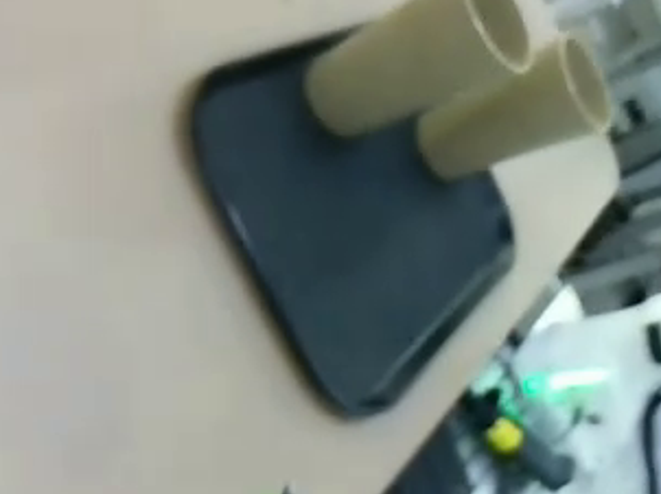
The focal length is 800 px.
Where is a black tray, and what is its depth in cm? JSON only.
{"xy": [373, 254], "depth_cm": 61.1}
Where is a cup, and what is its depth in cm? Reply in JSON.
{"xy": [456, 40], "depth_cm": 52.2}
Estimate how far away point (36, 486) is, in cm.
33.3
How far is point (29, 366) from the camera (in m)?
0.352
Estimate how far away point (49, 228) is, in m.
0.387
